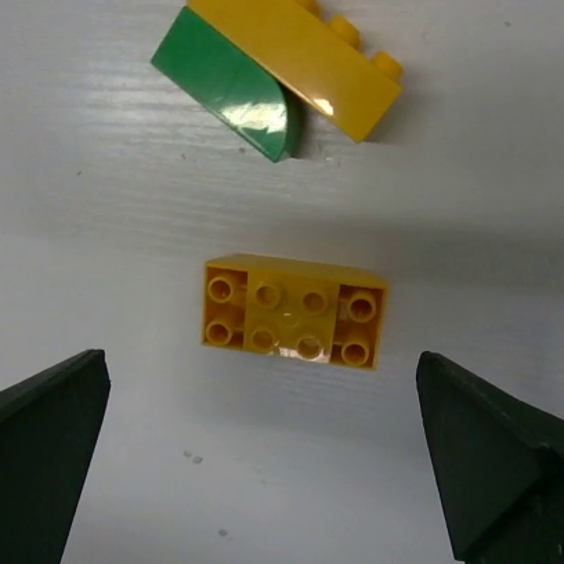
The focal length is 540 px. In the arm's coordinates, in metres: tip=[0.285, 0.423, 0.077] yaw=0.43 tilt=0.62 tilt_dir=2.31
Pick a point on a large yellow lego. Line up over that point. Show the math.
Large yellow lego: pixel (314, 55)
Where the gripper would land: (290, 321)
Gap right in the picture ~ 0.008 m
Gap up in the picture ~ 0.082 m
Picture right, in the arm's axes = (cos(yaw), sin(yaw)) = (cos(0.43), sin(0.43)) = (0.909, 0.417)
Picture up, in the arm's axes = (-sin(yaw), cos(yaw)) = (-0.417, 0.909)
Move = gap right * picture right + gap up * picture up = 0.008 * (0.909, 0.417) + 0.082 * (-0.417, 0.909) = (-0.027, 0.078) m
Goal = tip + move = (0.285, 0.423) + (-0.027, 0.078) = (0.258, 0.501) m
Distance to move = sqrt((-0.027)**2 + 0.078**2) = 0.083 m
Already lined up (within 0.02 m)? 0.083 >= 0.02, so no
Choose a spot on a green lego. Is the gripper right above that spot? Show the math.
Green lego: pixel (194, 55)
Where the gripper would land: (290, 321)
Gap right in the picture ~ -0.027 m
Gap up in the picture ~ 0.083 m
Picture right, in the arm's axes = (cos(yaw), sin(yaw)) = (cos(0.43), sin(0.43)) = (0.909, 0.417)
Picture up, in the arm's axes = (-sin(yaw), cos(yaw)) = (-0.417, 0.909)
Move = gap right * picture right + gap up * picture up = -0.027 * (0.909, 0.417) + 0.083 * (-0.417, 0.909) = (-0.059, 0.064) m
Goal = tip + move = (0.285, 0.423) + (-0.059, 0.064) = (0.226, 0.487) m
Distance to move = sqrt((-0.059)**2 + 0.064**2) = 0.087 m
Lined up (within 0.02 m)? 0.087 >= 0.02, so no
